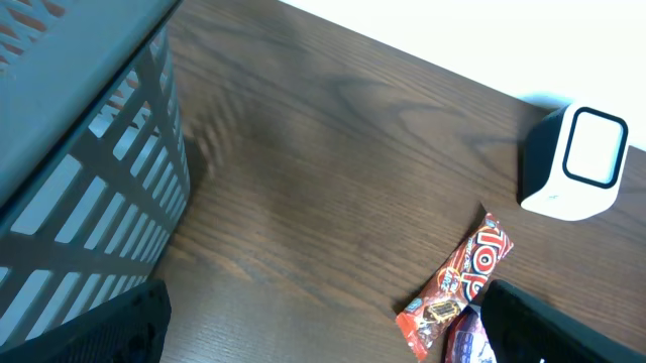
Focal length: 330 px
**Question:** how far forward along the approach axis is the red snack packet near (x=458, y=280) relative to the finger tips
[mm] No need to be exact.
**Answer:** 195

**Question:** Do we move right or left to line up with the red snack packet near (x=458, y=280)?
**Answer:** right

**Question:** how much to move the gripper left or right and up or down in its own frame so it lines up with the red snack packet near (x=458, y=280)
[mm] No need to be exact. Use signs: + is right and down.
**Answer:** 142, 175

